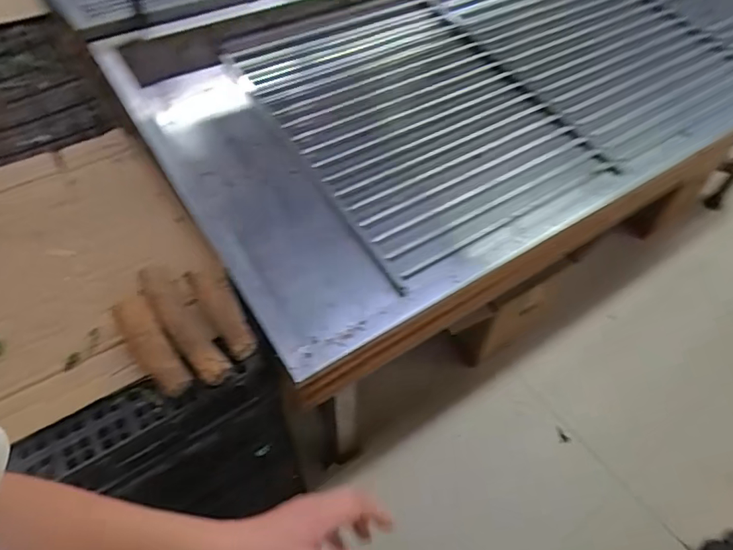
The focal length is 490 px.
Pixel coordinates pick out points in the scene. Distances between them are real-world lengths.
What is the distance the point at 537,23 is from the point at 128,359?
1.160 meters

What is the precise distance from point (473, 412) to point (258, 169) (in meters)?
0.916

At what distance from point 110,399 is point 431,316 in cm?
48.9

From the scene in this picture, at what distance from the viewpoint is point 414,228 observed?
0.906 metres

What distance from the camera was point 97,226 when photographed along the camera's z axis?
0.835 meters

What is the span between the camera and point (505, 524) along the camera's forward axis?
1255 mm

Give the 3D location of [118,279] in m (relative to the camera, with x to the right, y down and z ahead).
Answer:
(-0.381, 0.007, 0.758)

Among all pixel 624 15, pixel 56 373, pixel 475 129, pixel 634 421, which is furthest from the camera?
pixel 634 421

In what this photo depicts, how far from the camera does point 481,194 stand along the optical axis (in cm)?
95.5

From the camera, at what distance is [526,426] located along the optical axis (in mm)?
1385

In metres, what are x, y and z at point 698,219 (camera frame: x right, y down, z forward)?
(1.186, -0.200, 1.763)

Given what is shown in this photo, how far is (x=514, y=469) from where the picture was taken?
4.349 feet

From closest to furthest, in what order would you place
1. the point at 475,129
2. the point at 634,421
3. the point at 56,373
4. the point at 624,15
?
the point at 56,373, the point at 475,129, the point at 624,15, the point at 634,421

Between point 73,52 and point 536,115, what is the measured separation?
3.257 ft

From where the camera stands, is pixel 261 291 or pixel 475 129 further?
pixel 475 129

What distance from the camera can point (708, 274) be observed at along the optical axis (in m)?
1.567

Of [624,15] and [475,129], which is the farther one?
[624,15]

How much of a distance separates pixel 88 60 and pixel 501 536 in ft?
4.726

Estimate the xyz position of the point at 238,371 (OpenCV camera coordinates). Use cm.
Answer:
(-18.1, 13.7, 69.7)

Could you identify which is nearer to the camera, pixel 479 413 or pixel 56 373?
pixel 56 373

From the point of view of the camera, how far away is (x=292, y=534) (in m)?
0.428

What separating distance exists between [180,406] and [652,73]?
1209 millimetres

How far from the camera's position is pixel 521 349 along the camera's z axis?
151.0 centimetres
